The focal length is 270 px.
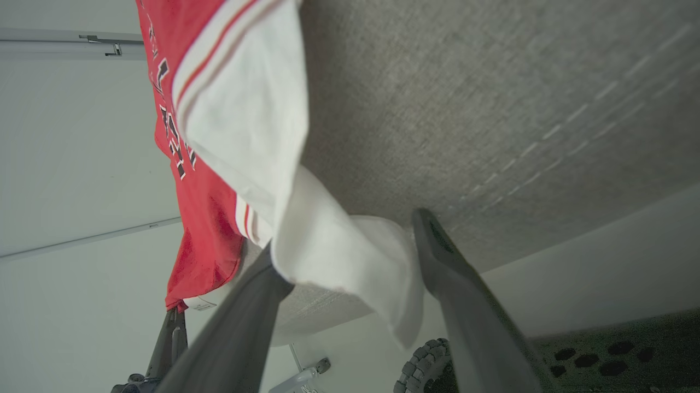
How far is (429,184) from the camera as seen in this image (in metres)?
0.094

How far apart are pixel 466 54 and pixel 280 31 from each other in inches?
1.93

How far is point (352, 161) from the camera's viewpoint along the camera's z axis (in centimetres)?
10.5

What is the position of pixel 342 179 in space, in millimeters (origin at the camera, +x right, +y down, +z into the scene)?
(-3, -7, 114)

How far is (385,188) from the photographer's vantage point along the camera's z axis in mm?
104

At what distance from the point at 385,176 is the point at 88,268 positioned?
128.4cm

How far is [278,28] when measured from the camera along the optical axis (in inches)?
2.89

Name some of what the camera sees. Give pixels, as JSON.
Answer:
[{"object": "loose sleeve", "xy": [240, 109]}]

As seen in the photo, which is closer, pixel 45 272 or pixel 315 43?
pixel 315 43

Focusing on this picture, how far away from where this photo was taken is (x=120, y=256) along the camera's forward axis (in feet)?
3.264

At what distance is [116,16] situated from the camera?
0.593m

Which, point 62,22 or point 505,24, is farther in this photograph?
point 62,22

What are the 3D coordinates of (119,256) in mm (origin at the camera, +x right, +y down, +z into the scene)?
(-863, 232, 995)

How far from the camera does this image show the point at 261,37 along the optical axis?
0.250 feet

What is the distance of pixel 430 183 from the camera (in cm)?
9.4

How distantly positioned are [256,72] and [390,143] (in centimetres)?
4.7

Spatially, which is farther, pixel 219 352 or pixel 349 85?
pixel 349 85
